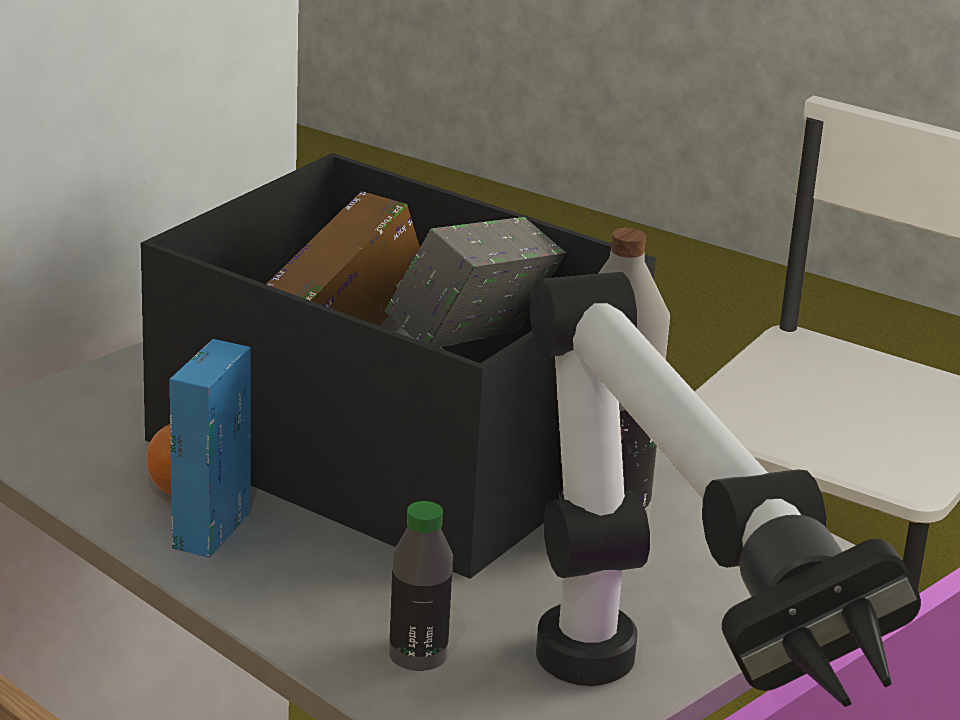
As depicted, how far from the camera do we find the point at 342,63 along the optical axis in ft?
17.297

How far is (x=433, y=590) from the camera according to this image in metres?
1.856

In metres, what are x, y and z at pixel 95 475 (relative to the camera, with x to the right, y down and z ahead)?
(-0.377, 0.113, 2.150)

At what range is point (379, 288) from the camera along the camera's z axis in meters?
2.186

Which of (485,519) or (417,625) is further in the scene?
(485,519)

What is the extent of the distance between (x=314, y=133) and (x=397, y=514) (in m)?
3.411

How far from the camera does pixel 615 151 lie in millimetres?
4955

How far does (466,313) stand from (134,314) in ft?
1.698

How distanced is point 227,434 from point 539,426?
0.949ft

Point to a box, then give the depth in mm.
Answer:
(355, 259), 2143 mm

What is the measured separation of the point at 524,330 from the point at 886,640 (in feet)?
2.099

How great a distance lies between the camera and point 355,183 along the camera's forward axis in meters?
2.322

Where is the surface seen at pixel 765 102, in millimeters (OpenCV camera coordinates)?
(613, -553, 4705)

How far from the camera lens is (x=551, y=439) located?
207.4 cm

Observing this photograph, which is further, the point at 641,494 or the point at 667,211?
the point at 667,211

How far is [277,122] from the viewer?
2517mm

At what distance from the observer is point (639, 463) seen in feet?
6.681

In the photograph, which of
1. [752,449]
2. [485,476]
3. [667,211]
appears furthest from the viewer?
[667,211]
